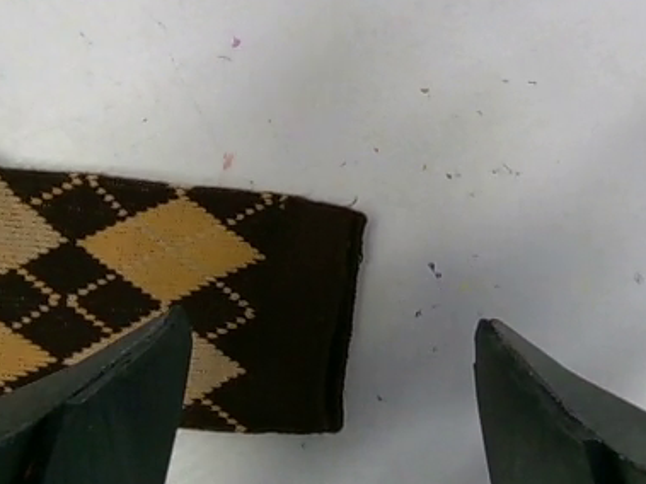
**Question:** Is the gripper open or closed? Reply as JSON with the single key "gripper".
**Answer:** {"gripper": "open"}

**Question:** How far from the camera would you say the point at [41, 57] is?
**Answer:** roughly 226 mm

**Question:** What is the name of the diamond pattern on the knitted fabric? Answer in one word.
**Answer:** Argyle

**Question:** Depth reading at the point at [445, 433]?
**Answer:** roughly 222 mm

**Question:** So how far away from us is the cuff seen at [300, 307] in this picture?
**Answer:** roughly 215 mm

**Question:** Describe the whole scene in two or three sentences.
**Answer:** A piece of dark brown knitted fabric with tan and golden-yellow diamonds lies on a whitish surface, entering from the left. The surface is scattered with small dark specks and a few pinkish marks. Two dark gripper fingers reach in from the lower left and lower right corners.

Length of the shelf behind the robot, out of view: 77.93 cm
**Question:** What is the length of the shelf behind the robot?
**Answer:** The shelf behind the robot is 77.93 cm long.

